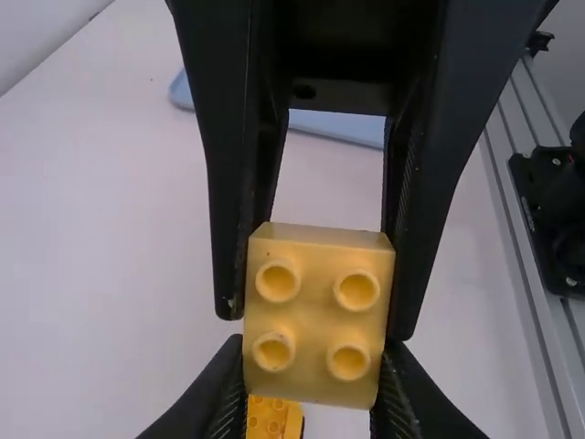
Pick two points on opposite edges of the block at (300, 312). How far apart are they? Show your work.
Real size ≈ 3.1 cm
Endpoints: (245, 306), (386, 322)
Apparent size = √((386 − 245)² + (322 − 306)²) = 142 px
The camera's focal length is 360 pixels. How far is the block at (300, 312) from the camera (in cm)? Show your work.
Distance from the camera = focal length × real size ÷ apparent size = 360 × 3.1 ÷ 142 = 7.9 cm
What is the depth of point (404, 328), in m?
0.076
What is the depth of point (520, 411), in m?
0.318
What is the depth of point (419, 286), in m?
0.074
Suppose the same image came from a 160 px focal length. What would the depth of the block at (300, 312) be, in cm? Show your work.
Distance from the camera = focal length × real size ÷ apparent size = 160 × 3.1 ÷ 142 = 3.5 cm
